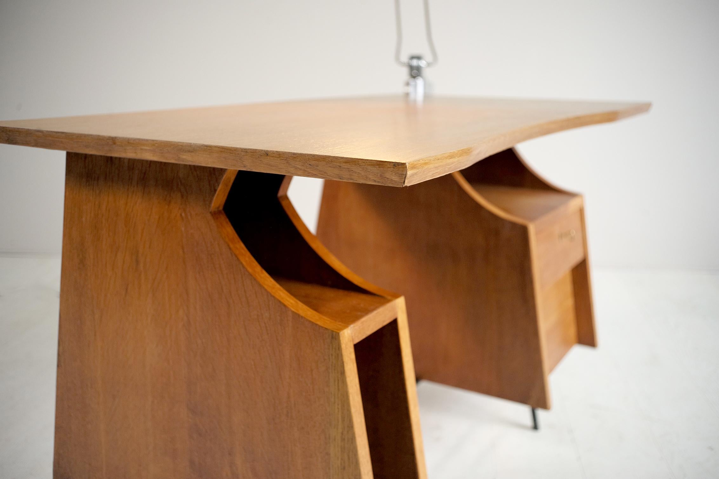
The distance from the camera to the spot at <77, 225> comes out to one hundred seventy-nine centimetres.
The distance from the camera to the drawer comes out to two hundred thirty-two centimetres.
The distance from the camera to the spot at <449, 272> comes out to two hundred twenty-seven centimetres.
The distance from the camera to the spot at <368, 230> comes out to two hundred thirty-five centimetres.
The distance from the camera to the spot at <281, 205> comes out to one hundred eighty-seven centimetres.
